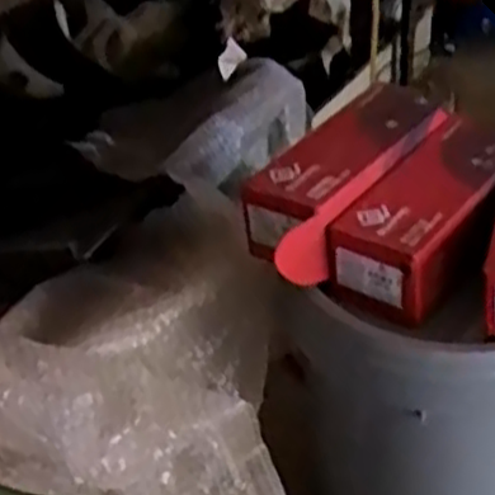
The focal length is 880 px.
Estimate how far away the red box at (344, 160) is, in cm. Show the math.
Endpoints: (251, 253), (435, 103)
Real size: about 22.5 cm
Size in pixels = sqrt((435 - 251)^2 + (253 - 103)^2) = 237 px
Distance from the camera = focal length * real size / size in pixels = 880 * 22.5 / 237 = 83.5 cm
